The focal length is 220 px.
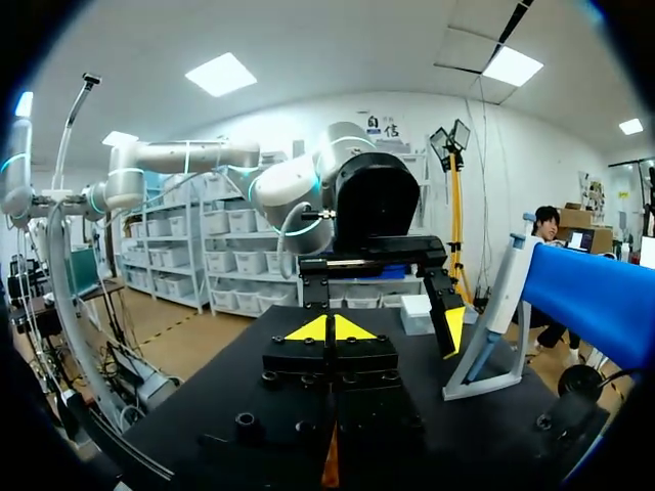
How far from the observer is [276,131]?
7.870 feet

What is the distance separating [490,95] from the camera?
172.5 cm

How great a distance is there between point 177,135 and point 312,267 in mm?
4009

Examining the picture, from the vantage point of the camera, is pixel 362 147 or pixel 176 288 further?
pixel 176 288

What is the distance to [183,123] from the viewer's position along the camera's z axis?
2.340m

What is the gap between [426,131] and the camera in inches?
82.92

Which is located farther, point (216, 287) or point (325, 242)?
point (216, 287)

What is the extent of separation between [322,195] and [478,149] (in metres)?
2.684

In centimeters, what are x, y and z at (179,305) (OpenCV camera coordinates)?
(-209.4, 91.7, 233.1)

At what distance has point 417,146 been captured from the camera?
7.027 ft

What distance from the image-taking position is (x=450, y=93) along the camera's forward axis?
1.957 m

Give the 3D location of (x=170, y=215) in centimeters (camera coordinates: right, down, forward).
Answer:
(-244.2, -35.4, 259.2)

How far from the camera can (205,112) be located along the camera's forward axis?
221.9cm

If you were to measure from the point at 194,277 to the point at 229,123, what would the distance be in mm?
2137

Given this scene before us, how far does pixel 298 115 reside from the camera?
2.338 metres

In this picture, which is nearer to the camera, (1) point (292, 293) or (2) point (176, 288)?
(1) point (292, 293)

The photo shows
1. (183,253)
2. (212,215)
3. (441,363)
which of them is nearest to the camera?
(441,363)

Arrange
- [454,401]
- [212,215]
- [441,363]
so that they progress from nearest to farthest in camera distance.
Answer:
[454,401]
[441,363]
[212,215]

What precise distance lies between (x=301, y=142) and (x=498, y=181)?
2.325 metres

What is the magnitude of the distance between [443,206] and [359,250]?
2.312 m

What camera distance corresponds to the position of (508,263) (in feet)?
0.614

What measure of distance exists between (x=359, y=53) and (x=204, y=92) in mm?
1787

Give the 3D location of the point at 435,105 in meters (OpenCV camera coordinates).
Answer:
(1.265, -1.622, 2.050)
